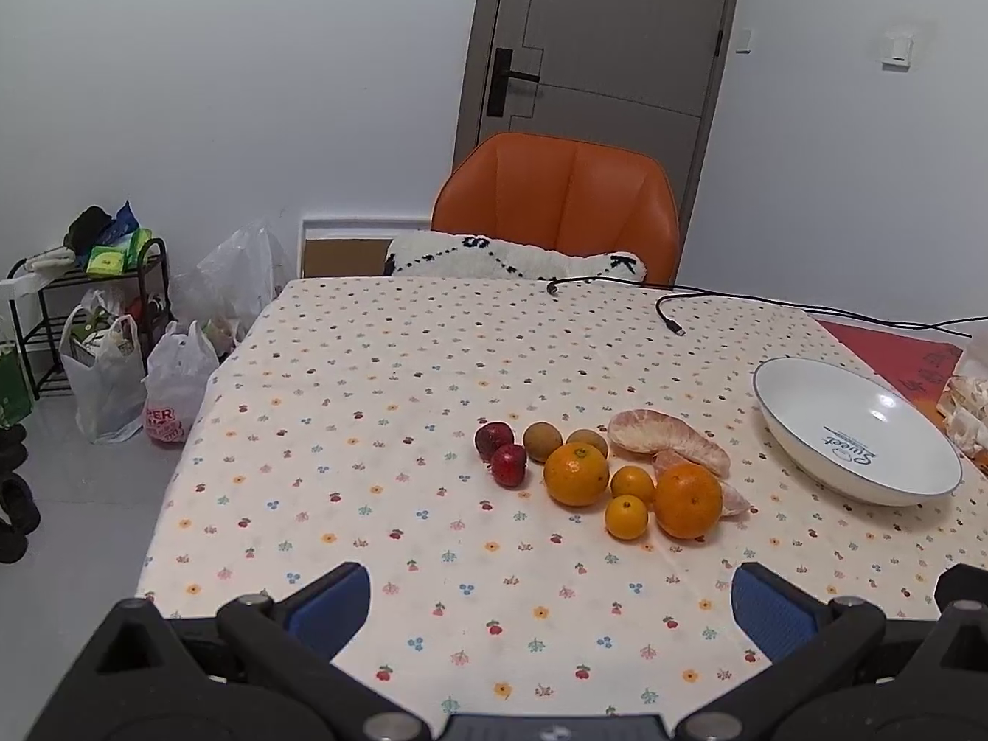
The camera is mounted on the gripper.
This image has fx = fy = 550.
Prompt: Is it the white plate or the small orange near [688, 505] that's farther from the camera?
Response: The white plate.

Prompt: To pick up the small orange near [688, 505], how wide is it across in millimeters?
Response: About 38 millimetres.

